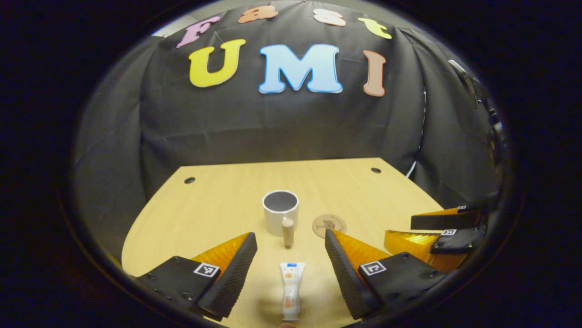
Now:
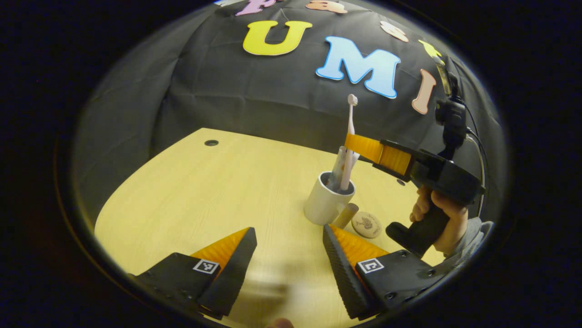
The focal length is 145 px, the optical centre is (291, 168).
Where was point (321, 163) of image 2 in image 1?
[286, 174]
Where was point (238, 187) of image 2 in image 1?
[211, 212]
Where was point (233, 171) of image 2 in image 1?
[207, 200]
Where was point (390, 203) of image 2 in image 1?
[361, 197]
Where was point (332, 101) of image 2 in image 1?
[281, 114]
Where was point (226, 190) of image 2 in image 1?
[202, 216]
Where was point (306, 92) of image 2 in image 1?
[254, 113]
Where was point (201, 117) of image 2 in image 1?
[177, 157]
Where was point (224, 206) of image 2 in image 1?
[202, 229]
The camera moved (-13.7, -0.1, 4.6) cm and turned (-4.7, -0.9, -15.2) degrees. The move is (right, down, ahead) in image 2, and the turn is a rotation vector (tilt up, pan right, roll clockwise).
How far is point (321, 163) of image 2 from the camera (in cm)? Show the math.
Same point in image 1: (286, 174)
Lens distortion: small
Without the rotation = (286, 174) rotated by (4.7, 0.9, 15.2) degrees = (288, 161)
Disparity in x = 288 - 321 = -33 px
Pixels from centre = 288 - 291 = -3 px
Depth = (focal length · move right - pixels from centre · move ahead) / disparity = (145 · (-13.7) - (-3) · 4.6) / (-33) = (-1986.5 - (-13.8)) / (-33) = -1972.7 / (-33) = 59.8 cm
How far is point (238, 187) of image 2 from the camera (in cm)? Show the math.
Same point in image 1: (211, 212)
Lens distortion: too large to triangulate
Depth by eye ≈ 36.3 cm
